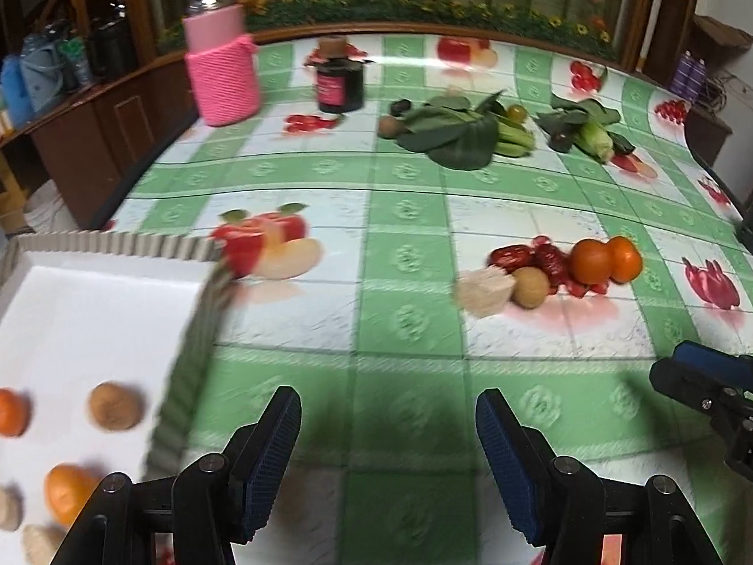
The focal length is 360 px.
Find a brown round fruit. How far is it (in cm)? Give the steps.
Location: (530, 287)
Edges: (530, 266), (530, 309)
Span in pixels = 309 - 266 = 43 px
Physical span: about 2.5 cm
Depth = focal length * physical span / span in pixels = 360 * 2.5 / 43 = 20.9 cm
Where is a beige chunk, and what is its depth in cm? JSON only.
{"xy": [484, 292], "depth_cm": 18.7}
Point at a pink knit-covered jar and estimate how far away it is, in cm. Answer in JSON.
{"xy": [222, 73], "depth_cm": 29.6}
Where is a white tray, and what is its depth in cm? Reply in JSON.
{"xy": [121, 243], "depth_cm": 17.9}
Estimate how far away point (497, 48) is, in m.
0.400
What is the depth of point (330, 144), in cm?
31.2
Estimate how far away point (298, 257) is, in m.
0.224
